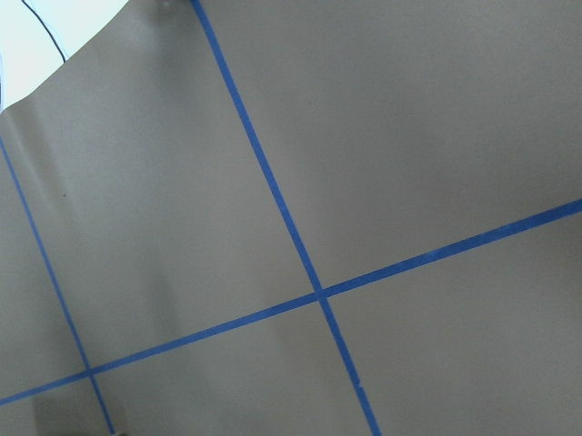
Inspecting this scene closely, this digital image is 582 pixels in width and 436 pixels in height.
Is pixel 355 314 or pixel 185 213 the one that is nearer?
pixel 355 314

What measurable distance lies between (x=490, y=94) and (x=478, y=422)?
12.04 inches

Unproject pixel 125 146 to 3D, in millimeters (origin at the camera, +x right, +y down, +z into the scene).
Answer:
(-211, -89, 536)

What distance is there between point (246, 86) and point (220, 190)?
0.120m

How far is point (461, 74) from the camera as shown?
14.47 inches

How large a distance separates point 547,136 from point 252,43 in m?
0.297

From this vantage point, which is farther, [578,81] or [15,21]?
[15,21]

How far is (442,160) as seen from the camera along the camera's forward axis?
383 millimetres

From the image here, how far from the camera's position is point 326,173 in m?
0.430

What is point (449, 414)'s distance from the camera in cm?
41.0

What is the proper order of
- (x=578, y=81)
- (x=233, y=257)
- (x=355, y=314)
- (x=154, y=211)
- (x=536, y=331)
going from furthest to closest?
(x=154, y=211) → (x=233, y=257) → (x=355, y=314) → (x=536, y=331) → (x=578, y=81)

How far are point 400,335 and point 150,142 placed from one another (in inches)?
14.47

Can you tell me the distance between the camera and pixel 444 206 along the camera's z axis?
1.272 feet

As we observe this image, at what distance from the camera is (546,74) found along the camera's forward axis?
1.120 feet

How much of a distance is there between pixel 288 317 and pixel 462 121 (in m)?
0.270

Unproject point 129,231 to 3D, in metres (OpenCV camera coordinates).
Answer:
(-0.213, 0.019, 0.553)

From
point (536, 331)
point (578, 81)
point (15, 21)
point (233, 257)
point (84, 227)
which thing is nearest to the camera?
point (578, 81)

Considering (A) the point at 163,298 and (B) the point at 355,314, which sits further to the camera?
(A) the point at 163,298

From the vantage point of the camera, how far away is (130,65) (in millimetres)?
515

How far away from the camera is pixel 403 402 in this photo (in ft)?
1.406

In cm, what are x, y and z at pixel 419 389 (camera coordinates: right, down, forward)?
(12.9, 17.3, 42.0)

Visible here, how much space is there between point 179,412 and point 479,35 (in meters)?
0.557

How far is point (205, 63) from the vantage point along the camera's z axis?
0.471 metres
